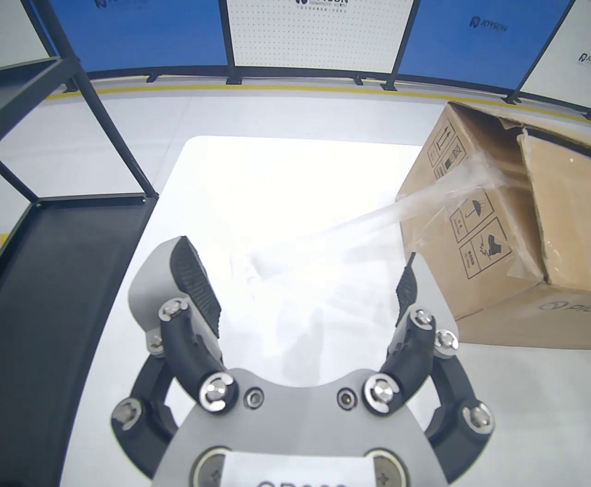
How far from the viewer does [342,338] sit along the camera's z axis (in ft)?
0.833

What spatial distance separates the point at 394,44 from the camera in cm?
187.0

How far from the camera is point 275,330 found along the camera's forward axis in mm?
256

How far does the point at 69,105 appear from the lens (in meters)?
1.685

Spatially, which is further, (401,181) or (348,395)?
(401,181)

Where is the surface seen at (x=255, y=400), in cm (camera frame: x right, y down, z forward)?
(-1.3, 4.4, 6.0)

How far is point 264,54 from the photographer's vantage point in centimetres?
193.0

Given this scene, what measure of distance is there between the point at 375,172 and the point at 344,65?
224.1cm

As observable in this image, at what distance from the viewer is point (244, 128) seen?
161.9 centimetres

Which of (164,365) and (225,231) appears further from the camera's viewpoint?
(225,231)

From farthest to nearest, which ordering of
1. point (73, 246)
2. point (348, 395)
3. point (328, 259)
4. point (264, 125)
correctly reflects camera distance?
point (264, 125) → point (73, 246) → point (328, 259) → point (348, 395)

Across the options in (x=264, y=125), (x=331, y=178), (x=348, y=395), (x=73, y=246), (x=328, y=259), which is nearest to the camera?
(x=348, y=395)

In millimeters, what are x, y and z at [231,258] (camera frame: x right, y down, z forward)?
(-96, 20, 305)

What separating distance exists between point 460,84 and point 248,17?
2.129 metres

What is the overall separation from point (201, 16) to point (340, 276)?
8.288 feet

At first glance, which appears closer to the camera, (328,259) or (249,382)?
(249,382)

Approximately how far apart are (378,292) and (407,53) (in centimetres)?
260.5

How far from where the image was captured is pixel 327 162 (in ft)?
1.418

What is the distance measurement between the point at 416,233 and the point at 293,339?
0.209 meters

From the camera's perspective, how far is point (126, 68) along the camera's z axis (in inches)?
75.79

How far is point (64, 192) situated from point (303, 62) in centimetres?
211.8

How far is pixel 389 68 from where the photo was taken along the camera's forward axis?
80.31 inches

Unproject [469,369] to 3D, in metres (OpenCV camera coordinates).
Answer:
(0.190, 0.141, 0.235)
